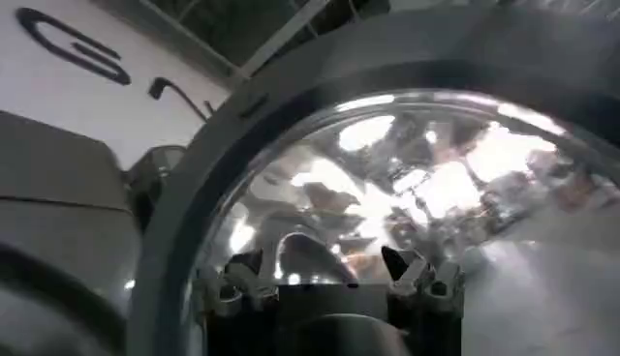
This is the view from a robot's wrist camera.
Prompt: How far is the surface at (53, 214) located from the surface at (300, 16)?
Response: 4957 mm.

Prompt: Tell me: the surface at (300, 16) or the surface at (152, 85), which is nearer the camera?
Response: The surface at (152, 85).

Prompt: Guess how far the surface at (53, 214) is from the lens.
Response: 364 mm.

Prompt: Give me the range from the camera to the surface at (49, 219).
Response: 356 mm.

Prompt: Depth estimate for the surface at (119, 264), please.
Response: 390 mm.

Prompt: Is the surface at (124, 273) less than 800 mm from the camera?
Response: Yes.

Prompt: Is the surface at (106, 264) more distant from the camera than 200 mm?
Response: Yes.

